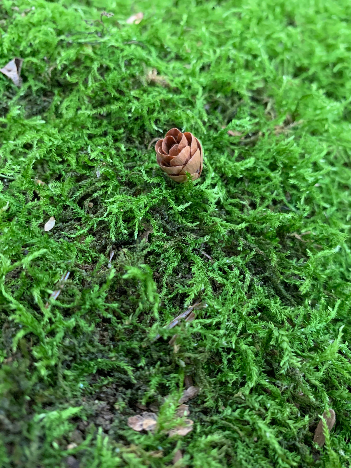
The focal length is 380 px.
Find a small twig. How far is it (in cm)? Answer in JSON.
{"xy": [60, 289], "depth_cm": 10.1}
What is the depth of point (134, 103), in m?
0.13
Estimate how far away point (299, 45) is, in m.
0.16
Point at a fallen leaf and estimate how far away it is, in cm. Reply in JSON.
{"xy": [320, 427], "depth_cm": 10.0}
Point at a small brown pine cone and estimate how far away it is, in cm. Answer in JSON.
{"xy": [179, 155], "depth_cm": 11.1}
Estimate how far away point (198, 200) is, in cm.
12.0
